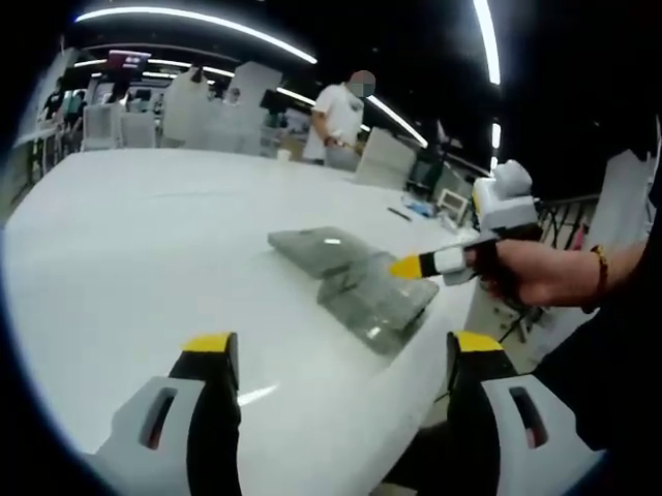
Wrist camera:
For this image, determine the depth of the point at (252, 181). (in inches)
I'd say 25.7 inches.
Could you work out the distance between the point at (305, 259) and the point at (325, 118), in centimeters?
161.2 centimeters or so.
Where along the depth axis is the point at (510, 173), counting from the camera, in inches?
I'd say 6.7 inches.
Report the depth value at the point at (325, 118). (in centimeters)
The camera is 156.5 centimeters from the point at (325, 118).
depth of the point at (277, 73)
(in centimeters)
The depth is 397.8 centimeters.
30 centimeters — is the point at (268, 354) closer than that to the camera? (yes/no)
Yes
